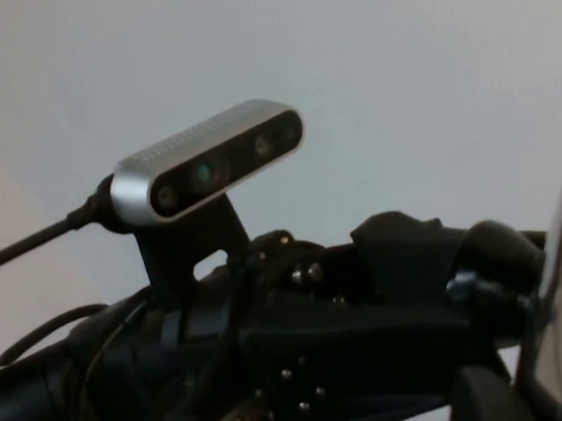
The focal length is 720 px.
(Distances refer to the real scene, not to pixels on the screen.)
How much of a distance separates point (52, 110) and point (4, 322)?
29.2 cm

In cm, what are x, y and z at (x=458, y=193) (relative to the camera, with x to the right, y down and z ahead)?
(18.3, -1.7, 75.3)

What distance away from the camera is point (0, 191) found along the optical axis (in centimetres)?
104.6

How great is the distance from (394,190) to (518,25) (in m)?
0.20

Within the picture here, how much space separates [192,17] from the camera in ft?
2.66

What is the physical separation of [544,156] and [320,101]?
0.753 feet

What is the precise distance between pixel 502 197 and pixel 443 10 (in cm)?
19.3

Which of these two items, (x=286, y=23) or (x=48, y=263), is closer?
(x=286, y=23)

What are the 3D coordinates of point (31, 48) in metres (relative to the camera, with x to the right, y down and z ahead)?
(-0.323, -0.210, 0.933)

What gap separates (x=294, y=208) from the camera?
2.729 ft

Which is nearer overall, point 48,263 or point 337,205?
point 337,205

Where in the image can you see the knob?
(493, 270)

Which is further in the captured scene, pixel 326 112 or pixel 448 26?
pixel 326 112

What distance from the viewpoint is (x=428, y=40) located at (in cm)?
69.3

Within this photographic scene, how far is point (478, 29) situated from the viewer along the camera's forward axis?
0.67 metres

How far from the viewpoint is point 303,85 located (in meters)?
0.77

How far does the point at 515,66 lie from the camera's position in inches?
25.98

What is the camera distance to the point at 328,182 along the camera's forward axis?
0.80 m
